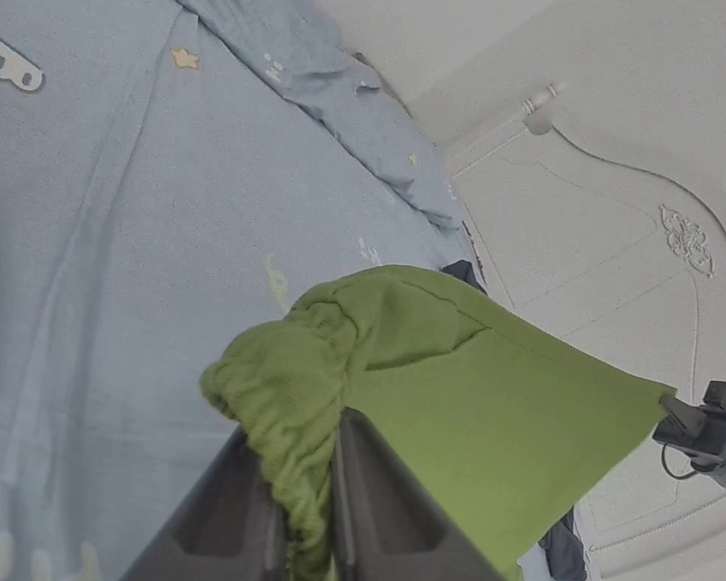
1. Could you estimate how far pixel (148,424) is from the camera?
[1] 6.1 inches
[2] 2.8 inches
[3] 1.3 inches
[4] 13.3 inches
[1]
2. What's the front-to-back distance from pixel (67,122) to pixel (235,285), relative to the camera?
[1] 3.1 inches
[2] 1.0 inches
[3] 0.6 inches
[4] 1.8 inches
[1]
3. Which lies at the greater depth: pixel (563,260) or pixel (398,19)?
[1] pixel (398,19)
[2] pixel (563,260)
[1]
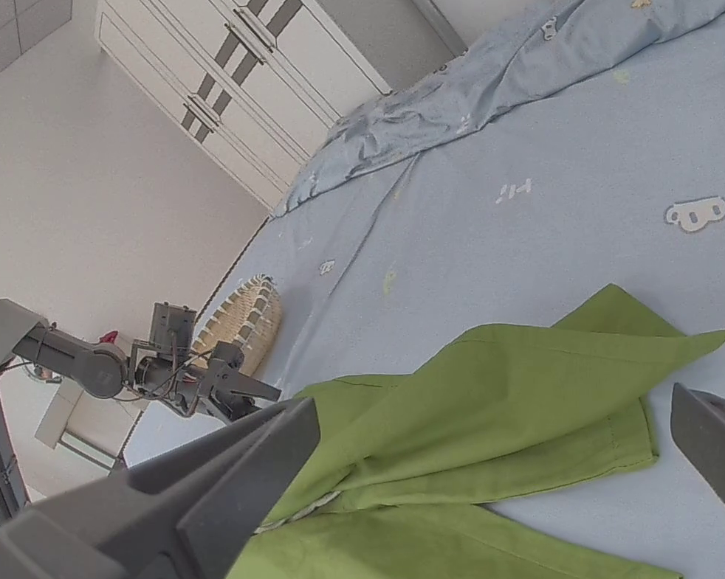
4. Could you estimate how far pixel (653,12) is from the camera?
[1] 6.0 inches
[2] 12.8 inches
[2]
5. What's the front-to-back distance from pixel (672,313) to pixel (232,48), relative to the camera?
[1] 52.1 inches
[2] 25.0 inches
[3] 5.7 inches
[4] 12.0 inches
[1]
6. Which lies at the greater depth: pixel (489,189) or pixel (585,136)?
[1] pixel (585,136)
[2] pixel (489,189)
[2]
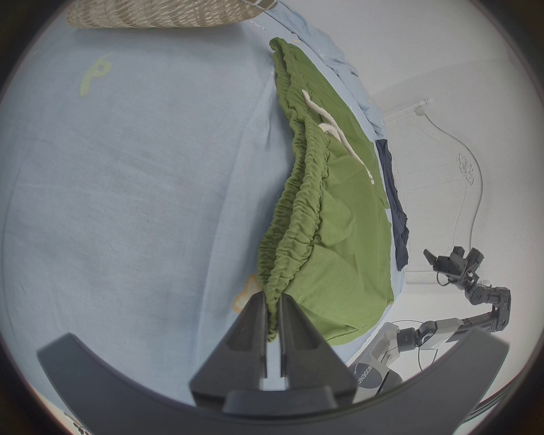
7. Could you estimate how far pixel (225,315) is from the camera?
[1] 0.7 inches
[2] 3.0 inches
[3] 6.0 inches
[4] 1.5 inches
[2]
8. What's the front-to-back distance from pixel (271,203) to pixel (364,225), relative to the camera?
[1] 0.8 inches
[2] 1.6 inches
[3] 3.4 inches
[2]
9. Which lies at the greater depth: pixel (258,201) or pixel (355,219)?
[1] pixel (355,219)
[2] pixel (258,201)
[1]
